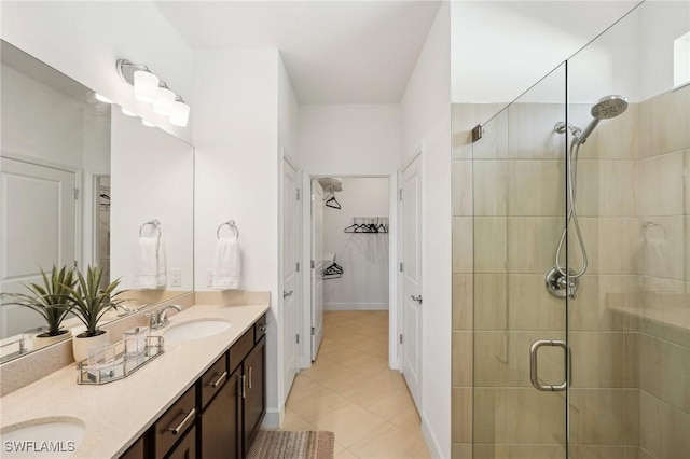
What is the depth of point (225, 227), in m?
2.170
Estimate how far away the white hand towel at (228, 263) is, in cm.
206.6
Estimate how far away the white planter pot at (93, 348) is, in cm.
121.4
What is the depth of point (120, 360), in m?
1.131
